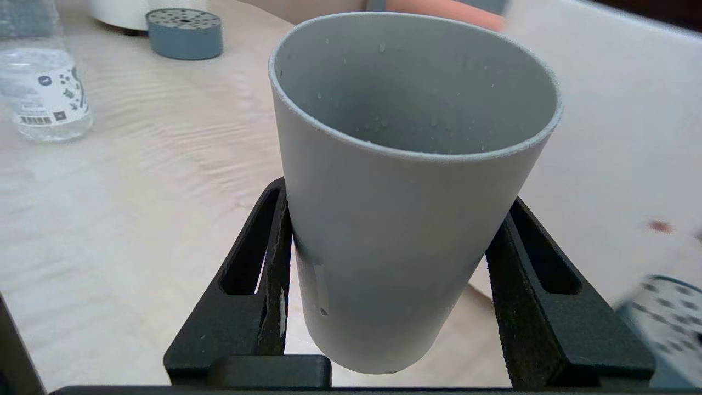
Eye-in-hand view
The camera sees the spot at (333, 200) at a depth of 3.1 inches.
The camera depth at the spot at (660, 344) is 10.4 inches.
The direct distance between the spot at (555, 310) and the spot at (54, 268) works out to 13.4 inches.
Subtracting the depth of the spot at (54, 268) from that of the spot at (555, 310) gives -7.9 inches.
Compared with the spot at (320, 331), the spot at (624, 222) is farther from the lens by 4.1 inches.
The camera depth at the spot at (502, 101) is 4.2 inches.
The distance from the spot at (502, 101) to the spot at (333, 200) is 2.5 inches.
